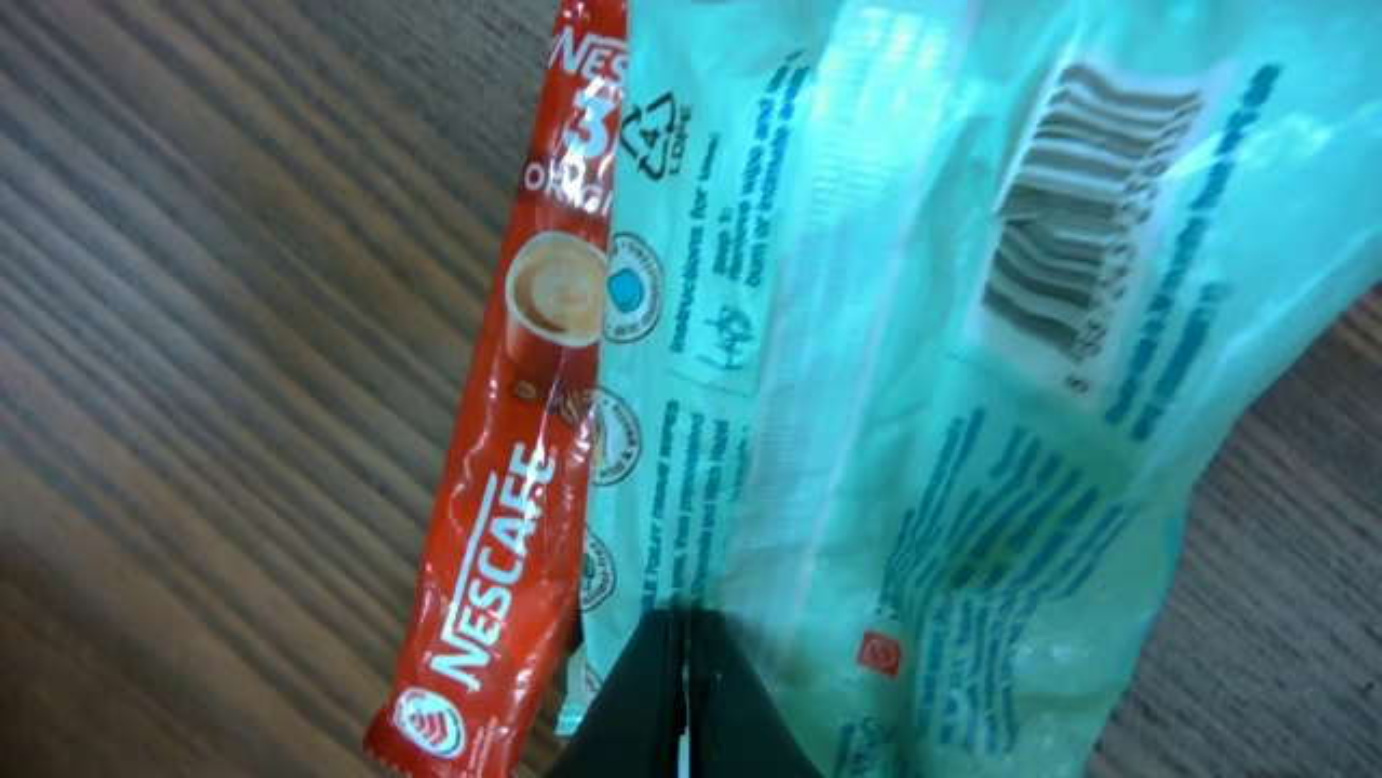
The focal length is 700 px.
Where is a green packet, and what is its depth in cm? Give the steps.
Pixel: (1000, 215)
Opposite edges: (605, 340), (1246, 403)
Apparent span = √((1246 - 605)² + (403 - 340)²) = 644 px
Real span ≈ 7.7 cm
Distance from the camera = focal length × real span / apparent span = 700 × 7.7 / 644 = 8.4 cm
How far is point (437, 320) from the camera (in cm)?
12.0
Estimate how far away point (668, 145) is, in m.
0.08
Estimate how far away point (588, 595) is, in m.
0.10
